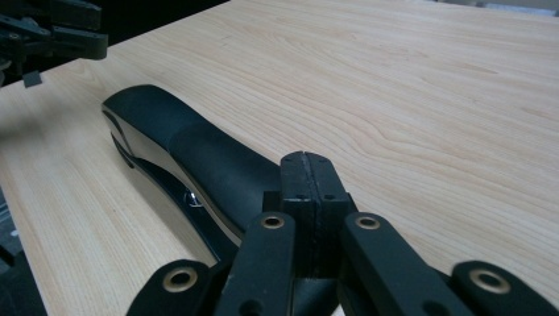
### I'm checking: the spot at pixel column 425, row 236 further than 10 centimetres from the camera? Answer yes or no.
Yes.

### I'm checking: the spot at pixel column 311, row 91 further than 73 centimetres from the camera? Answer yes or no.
No.

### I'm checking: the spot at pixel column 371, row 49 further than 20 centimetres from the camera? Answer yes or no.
Yes.

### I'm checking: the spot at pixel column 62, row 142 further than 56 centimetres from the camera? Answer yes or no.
No.

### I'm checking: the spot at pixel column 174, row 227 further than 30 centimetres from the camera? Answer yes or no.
No.

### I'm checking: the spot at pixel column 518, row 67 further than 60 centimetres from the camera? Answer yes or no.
No.

